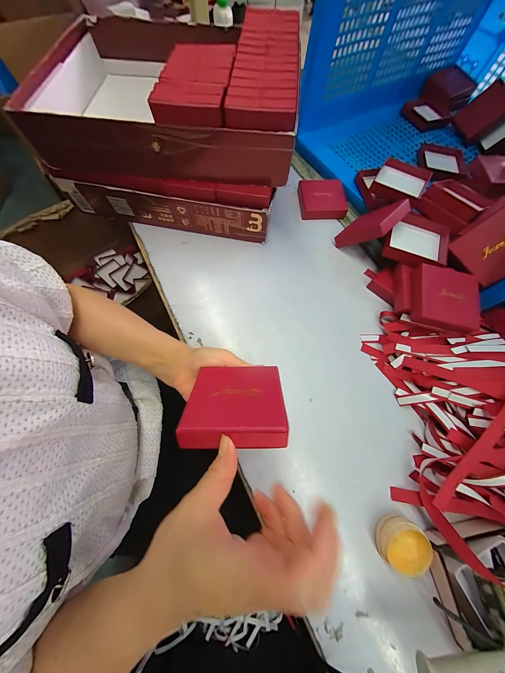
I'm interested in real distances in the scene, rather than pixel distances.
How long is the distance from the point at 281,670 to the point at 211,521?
2.735ft

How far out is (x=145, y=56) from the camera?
41.9cm

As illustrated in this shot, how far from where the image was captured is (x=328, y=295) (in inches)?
15.51

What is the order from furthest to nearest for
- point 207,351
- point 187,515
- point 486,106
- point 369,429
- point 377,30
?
point 486,106
point 377,30
point 369,429
point 207,351
point 187,515

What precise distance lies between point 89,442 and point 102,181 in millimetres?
415

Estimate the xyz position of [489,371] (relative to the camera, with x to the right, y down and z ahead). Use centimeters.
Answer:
(32.1, 4.7, 29.2)

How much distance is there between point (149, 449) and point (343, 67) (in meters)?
0.80

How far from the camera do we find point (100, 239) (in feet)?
3.06

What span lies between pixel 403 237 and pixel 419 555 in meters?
0.46

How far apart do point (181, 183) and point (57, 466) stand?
1.323ft

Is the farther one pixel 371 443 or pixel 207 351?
pixel 371 443

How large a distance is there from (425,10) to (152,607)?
0.97 meters

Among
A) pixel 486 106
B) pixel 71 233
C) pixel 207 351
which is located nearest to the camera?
pixel 207 351

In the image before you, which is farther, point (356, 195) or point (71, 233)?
point (71, 233)

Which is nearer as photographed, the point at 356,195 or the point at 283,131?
the point at 283,131

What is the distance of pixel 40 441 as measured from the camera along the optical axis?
0.17 m

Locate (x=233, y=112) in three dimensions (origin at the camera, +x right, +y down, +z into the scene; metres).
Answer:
(-0.024, -0.285, 0.274)

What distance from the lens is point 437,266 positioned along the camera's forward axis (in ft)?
1.08

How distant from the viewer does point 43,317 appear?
21.2 centimetres

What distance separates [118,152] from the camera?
32.7 cm

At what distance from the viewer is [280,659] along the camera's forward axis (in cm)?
56.2

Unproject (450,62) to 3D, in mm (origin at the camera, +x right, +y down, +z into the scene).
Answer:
(503, -696, 547)

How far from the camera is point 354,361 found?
36.0 cm
